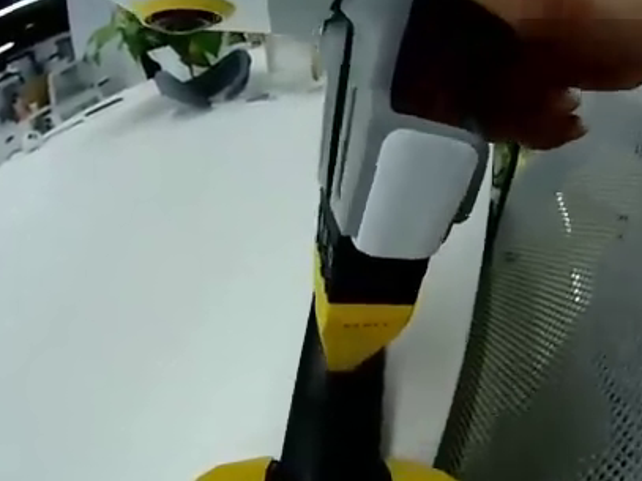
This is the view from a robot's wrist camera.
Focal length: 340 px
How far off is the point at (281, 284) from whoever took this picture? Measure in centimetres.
19.7 centimetres.
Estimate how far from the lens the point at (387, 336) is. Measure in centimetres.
10.4 centimetres.
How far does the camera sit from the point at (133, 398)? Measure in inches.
5.5 inches.
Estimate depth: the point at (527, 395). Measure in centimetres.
12.4 centimetres.
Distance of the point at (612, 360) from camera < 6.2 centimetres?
No.
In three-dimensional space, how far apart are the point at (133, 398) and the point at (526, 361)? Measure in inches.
8.1 inches.
